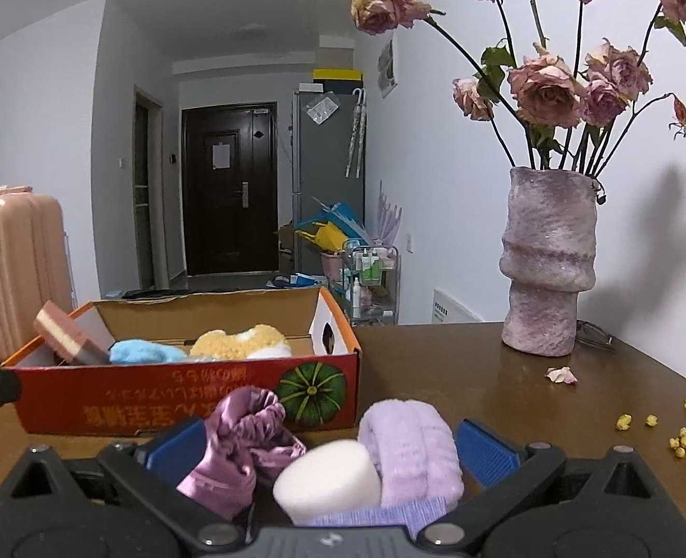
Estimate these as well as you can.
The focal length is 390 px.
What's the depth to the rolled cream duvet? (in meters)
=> not in this picture
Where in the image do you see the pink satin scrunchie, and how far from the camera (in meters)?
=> (x=239, y=444), 0.220 m
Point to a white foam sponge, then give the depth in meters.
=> (x=327, y=480), 0.188 m
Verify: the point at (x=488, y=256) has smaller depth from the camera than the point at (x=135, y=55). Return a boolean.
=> true
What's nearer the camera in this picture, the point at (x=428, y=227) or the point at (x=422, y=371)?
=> the point at (x=422, y=371)
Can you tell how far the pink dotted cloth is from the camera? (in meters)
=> pink dotted cloth not visible
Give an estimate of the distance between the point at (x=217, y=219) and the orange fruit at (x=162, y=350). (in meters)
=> no orange fruit in view
